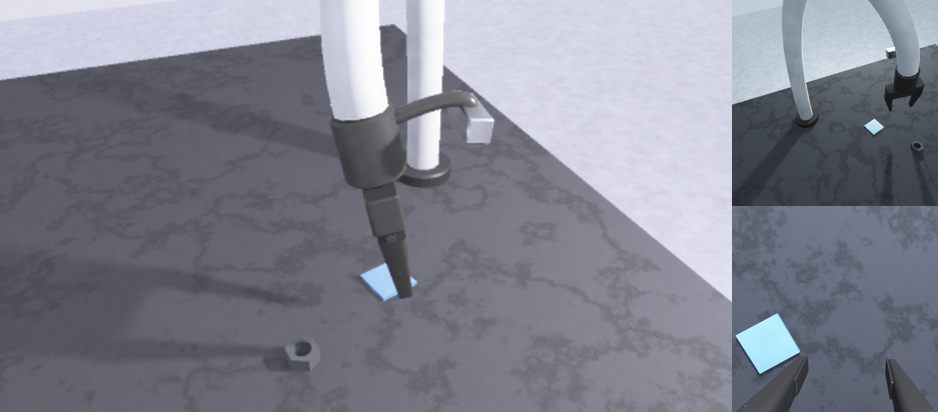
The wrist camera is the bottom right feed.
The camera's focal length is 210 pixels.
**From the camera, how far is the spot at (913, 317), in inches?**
roughly 9.7 in

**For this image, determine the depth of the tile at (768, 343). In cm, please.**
roughly 24.5 cm

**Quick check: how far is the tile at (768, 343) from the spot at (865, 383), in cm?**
roughly 12.1 cm

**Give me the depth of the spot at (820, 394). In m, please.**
roughly 0.255 m

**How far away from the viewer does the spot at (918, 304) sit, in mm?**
roughly 244 mm

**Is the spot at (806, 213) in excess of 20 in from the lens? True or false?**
false

